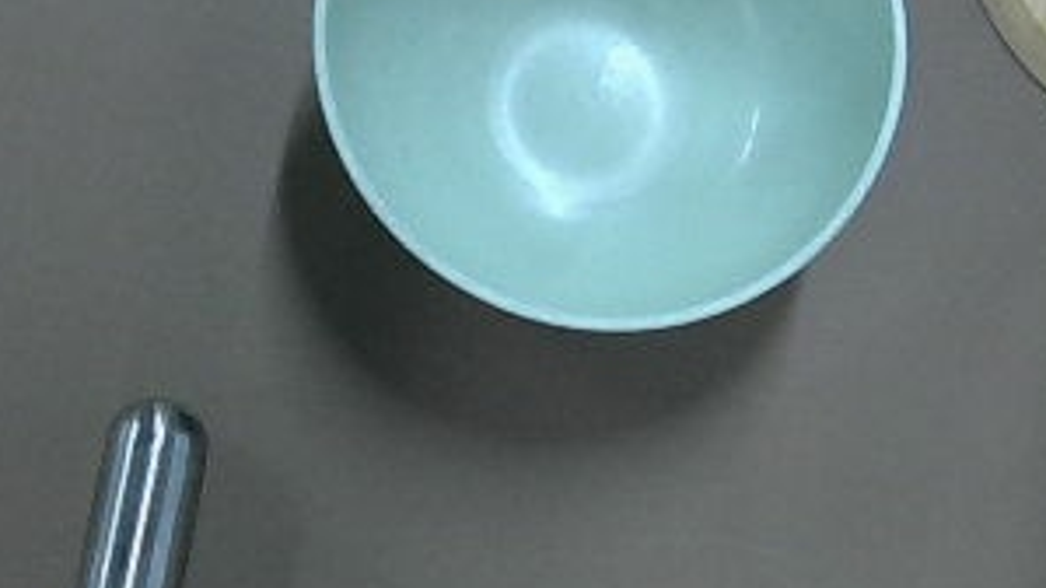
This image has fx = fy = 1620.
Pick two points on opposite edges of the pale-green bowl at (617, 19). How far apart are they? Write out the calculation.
Physical span ≈ 13.3 cm
Opposite edges: (316, 43), (907, 43)
Span in pixels = 907 - 316 = 591 px
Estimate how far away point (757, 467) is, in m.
0.407
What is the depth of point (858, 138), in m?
0.369
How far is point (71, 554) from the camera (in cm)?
39.4
